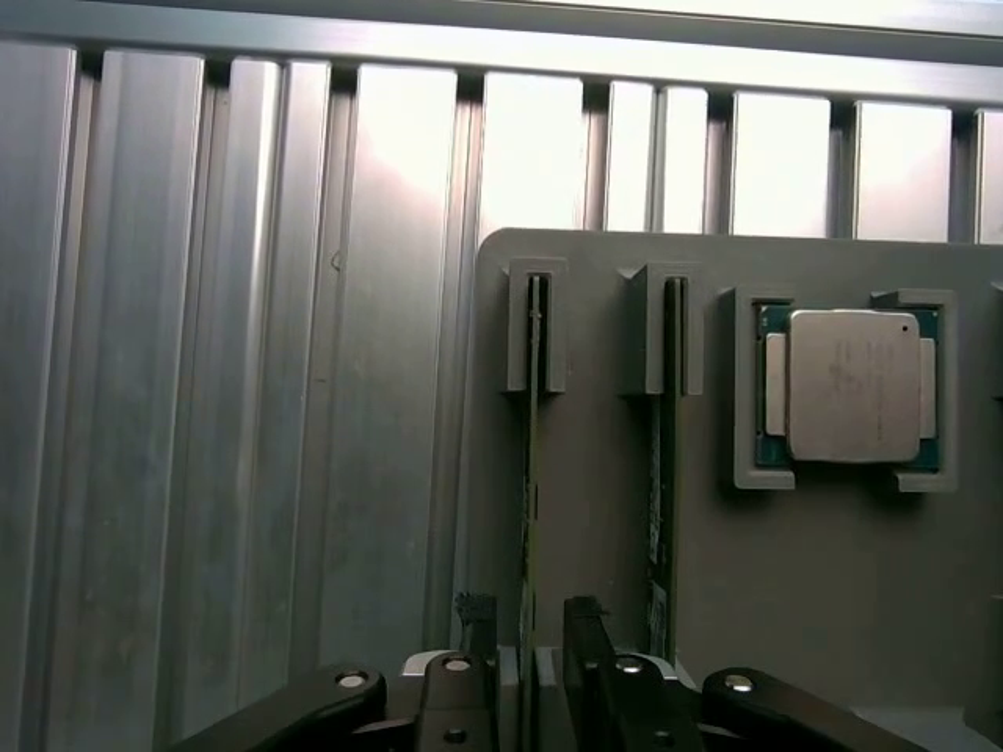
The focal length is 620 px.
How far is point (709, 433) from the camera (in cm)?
18.2
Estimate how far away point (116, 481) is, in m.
0.187
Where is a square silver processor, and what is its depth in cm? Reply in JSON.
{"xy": [854, 390], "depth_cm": 17.1}
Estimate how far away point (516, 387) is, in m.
0.161
